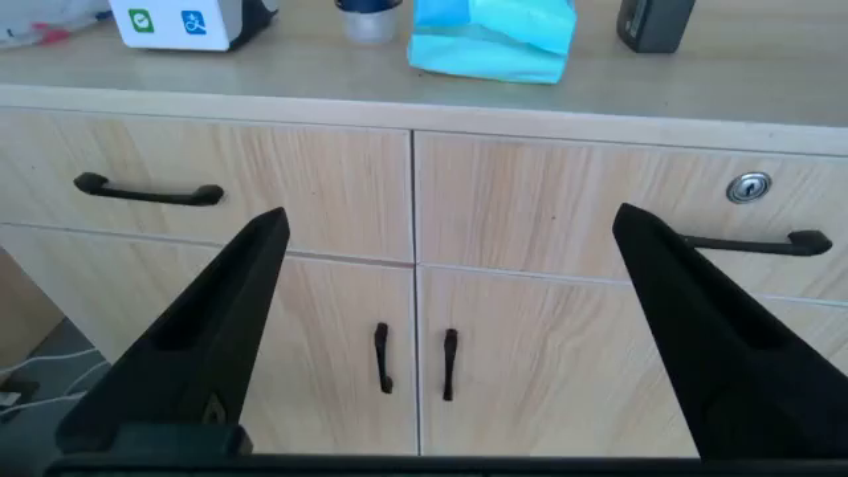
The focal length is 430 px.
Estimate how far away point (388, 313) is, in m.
0.43
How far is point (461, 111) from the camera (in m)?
0.27
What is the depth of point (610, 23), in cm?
37.2
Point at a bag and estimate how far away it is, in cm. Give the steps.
Position in the image: (481, 39)
Edges: (411, 41), (570, 41)
Apparent size = 570 − 411 = 159 px
Actual size ≈ 9.8 cm
Distance from the camera = focal length × actual size ÷ apparent size = 430 × 9.8 ÷ 159 = 26.5 cm
